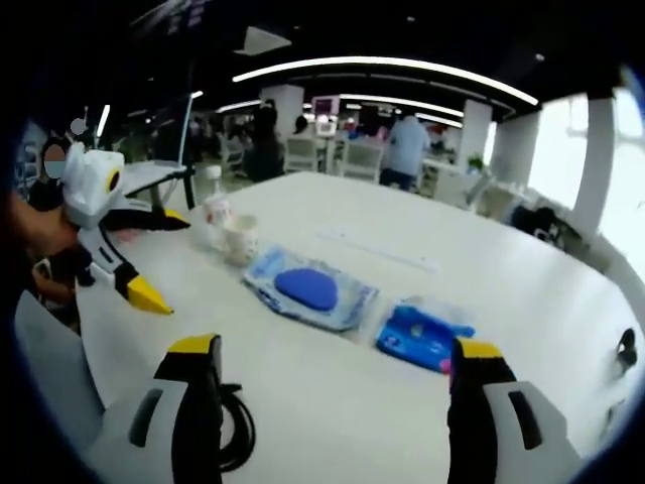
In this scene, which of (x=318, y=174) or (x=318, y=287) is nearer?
(x=318, y=287)

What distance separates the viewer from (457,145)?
14.707 feet

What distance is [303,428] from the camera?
16.0 centimetres

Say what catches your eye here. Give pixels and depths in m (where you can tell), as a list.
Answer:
- paper cup (239, 238): 0.345 m
- long white power strip (378, 249): 0.481 m
- plastic bottle (213, 214): 0.375 m
- black cable (238, 435)
- smaller blue crumpled packet (417, 336): 0.263 m

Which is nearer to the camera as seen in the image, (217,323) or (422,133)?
(217,323)

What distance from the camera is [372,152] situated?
92.90 inches

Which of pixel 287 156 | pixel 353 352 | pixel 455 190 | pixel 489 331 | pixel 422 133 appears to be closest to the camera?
pixel 353 352

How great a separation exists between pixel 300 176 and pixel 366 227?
1.932ft

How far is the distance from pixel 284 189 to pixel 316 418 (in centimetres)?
79.2

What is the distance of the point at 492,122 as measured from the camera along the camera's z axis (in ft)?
12.641

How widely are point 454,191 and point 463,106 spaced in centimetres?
359.5

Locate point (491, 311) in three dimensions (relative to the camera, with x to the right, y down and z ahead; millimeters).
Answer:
(310, 128, 317)

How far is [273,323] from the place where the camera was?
0.282m

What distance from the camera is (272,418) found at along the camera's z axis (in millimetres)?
164

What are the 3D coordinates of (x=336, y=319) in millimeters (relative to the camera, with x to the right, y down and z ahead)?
(6, 105, 291)

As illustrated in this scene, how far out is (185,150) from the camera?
514 mm

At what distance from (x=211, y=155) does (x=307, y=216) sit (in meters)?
5.083

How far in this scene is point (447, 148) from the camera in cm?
461.4
